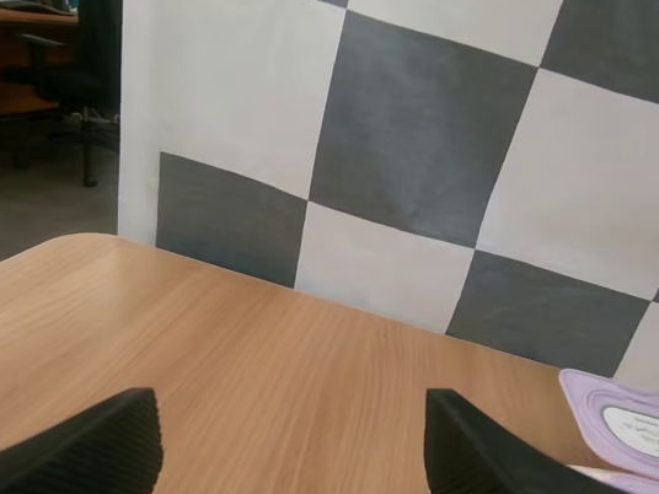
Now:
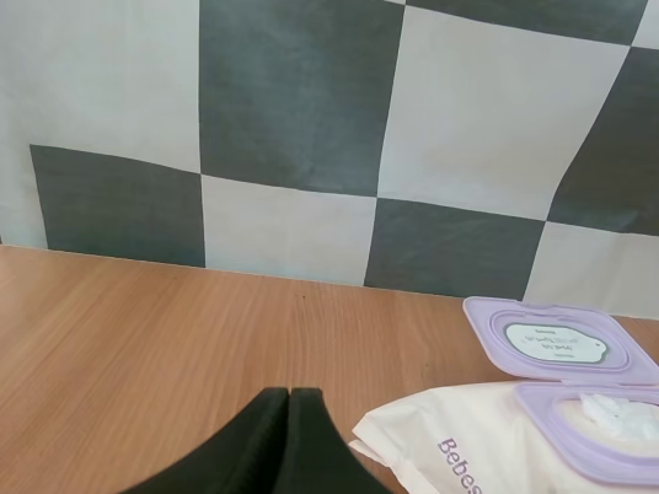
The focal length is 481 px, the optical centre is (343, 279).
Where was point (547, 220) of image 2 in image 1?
[653, 301]
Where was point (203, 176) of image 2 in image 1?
[310, 203]
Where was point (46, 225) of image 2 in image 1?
[158, 225]
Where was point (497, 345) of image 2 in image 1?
[593, 427]
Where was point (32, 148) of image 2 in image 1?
[162, 154]
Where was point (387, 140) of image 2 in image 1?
[496, 195]
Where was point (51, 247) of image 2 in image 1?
[158, 246]
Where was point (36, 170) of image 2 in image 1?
[161, 174]
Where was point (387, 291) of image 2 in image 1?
[469, 344]
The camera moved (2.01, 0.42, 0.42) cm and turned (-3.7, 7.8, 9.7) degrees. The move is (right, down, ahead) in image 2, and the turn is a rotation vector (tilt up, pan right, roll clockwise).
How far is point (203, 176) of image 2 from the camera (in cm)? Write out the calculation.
Match in image 1: (310, 203)
Lens distortion: small
Without the rotation = (310, 203) rotated by (3.7, -7.8, -9.7) degrees = (227, 182)
Parallax in x = 227 - 203 = 24 px
Pixels from centre = 227 - 343 = -116 px
Depth = (focal length · move right - pixels from centre · move ahead) / parallax = (481 · 2.01 - (-116) · 0.42) / 24 = (966.81 - (-48.72)) / 24 = 1015.53 / 24 = 42.3 cm
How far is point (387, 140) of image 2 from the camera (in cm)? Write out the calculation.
Match in image 1: (496, 195)
Lens distortion: small
Without the rotation = (496, 195) rotated by (3.7, -7.8, -9.7) degrees = (410, 147)
Parallax in x = 410 - 387 = 23 px
Pixels from centre = 410 - 343 = 67 px
Depth = (focal length · move right - pixels from centre · move ahead) / parallax = (481 · 2.01 - 67 · 0.42) / 23 = (966.81 - 28.14) / 23 = 938.67 / 23 = 40.8 cm
